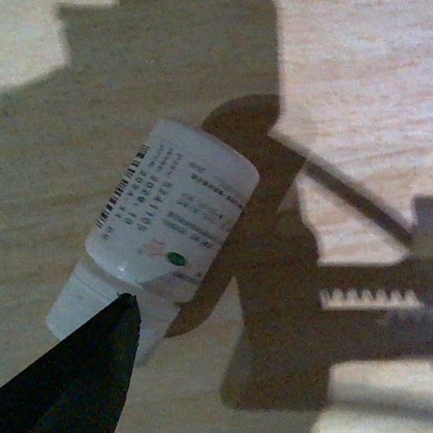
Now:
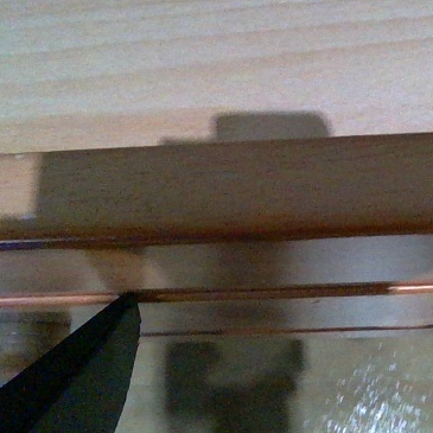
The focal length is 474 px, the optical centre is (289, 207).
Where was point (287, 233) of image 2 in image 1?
moved
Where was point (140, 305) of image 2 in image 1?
on the gripper
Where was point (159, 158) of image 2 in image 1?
moved
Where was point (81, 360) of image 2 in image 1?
on the gripper
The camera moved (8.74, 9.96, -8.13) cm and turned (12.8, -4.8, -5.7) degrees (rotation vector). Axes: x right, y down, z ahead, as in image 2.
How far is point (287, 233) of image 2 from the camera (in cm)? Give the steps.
In image 1: it moved, so can't triangulate
Estimated depth ≈ 6.7 cm
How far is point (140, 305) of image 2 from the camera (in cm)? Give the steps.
In image 1: it moves with the camera, so can't triangulate
Estimated depth ≈ 10.3 cm
